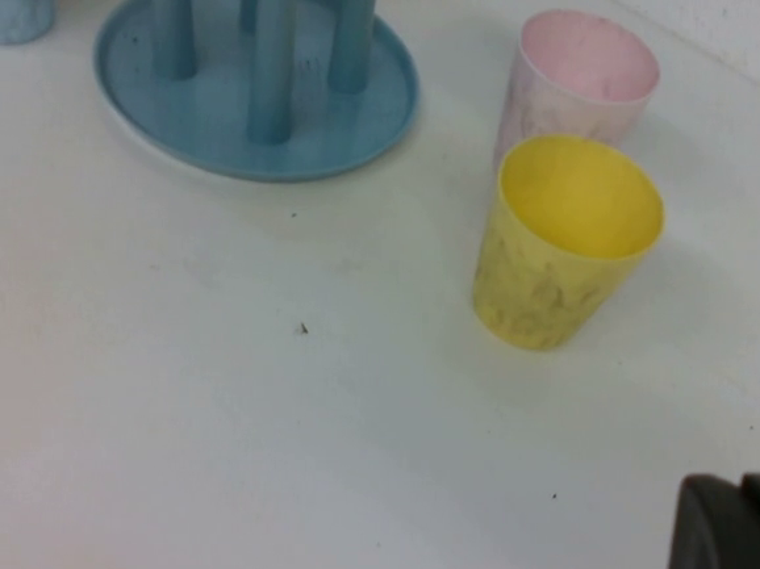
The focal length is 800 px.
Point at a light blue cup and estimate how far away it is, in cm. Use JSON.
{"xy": [28, 7], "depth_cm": 44.6}
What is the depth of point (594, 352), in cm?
41.1
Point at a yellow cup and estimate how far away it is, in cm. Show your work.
Position in the image: (576, 216)
Endpoints: (546, 348), (594, 141)
Span in the image = sqrt((594 - 546)^2 + (348 - 141)^2) = 212 px
True span ≈ 10.2 cm
Depth = focal length * true span / span in the image = 800 * 10.2 / 212 = 38.5 cm
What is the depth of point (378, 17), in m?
0.533
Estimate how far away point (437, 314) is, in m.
0.405
